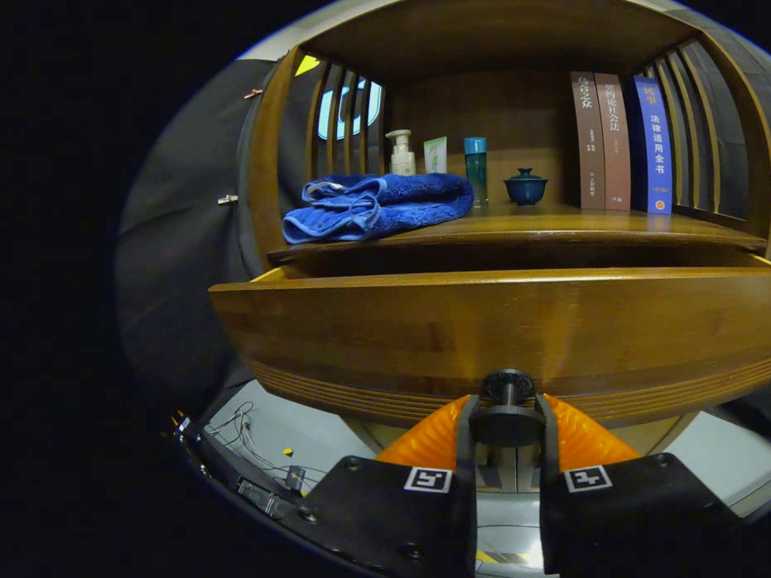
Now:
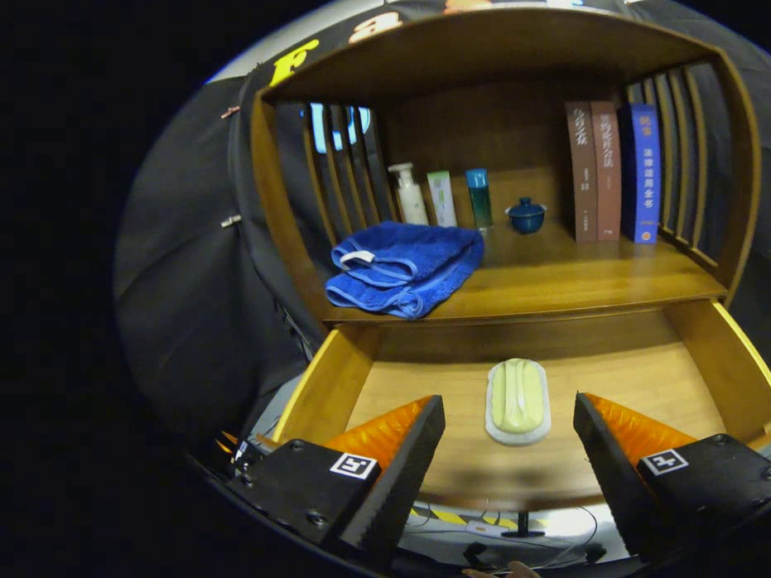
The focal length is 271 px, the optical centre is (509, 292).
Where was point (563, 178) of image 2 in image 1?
[568, 157]
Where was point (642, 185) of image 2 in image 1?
[651, 150]
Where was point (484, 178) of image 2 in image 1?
[482, 145]
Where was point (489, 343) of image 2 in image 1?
hidden
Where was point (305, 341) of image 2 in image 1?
hidden
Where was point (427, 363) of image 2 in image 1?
hidden
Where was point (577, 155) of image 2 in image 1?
[582, 117]
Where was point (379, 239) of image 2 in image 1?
[357, 179]
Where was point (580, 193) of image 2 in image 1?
[586, 155]
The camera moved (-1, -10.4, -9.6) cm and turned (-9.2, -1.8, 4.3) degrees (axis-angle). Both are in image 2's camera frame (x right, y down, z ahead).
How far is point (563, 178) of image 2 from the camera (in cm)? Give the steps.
Same point in image 1: (568, 157)
Lens distortion: too large to triangulate
Estimated depth ≈ 50.2 cm
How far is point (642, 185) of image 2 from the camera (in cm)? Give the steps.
Same point in image 1: (651, 150)
Lens distortion: too large to triangulate
Estimated depth ≈ 32.9 cm
